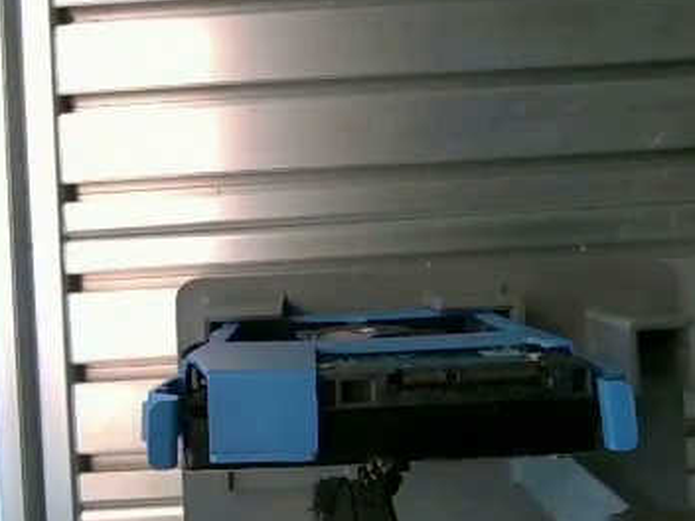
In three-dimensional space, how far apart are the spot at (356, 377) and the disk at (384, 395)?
About 0.008 m

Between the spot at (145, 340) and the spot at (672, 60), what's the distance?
About 0.262 m

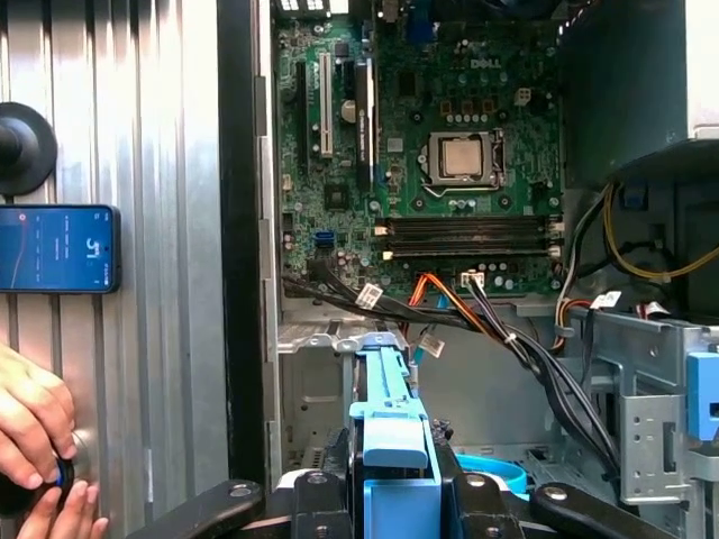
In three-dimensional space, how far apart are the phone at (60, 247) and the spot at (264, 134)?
About 0.271 m

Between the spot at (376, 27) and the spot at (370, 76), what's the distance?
About 0.097 m

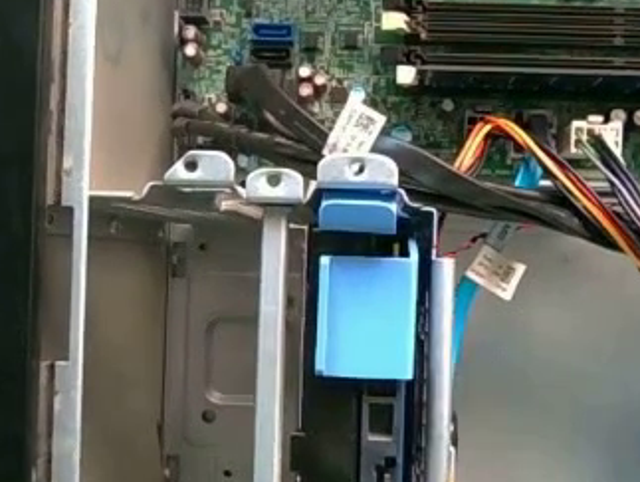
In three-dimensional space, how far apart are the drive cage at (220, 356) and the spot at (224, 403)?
About 0.020 m

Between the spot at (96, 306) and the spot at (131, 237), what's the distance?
About 0.041 m

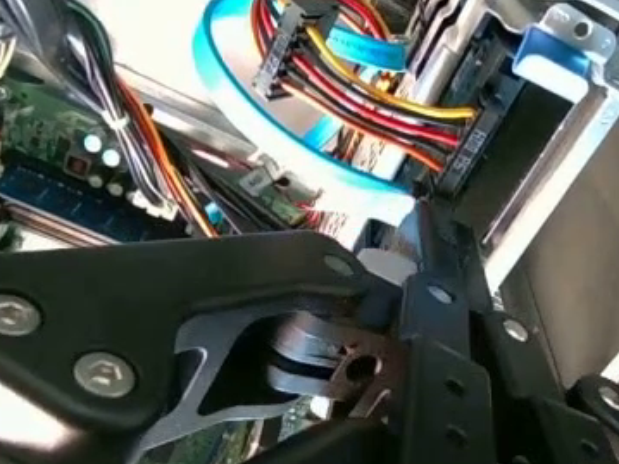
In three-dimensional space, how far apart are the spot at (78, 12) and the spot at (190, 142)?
About 0.095 m

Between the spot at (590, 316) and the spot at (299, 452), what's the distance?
About 0.189 m

